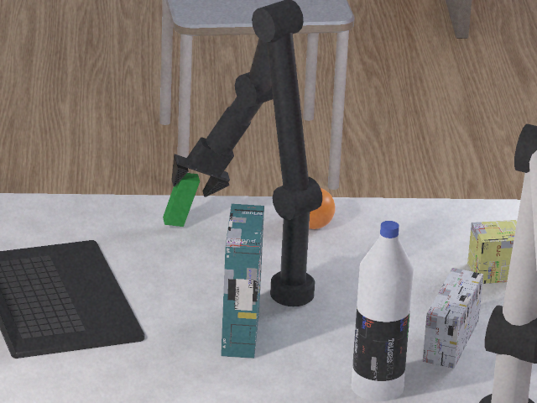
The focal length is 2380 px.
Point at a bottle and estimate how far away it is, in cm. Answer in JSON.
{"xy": [383, 318], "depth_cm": 388.0}
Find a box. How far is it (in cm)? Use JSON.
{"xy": [492, 249], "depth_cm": 427.7}
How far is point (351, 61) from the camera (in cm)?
659.6
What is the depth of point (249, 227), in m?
4.01
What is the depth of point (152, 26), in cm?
674.4
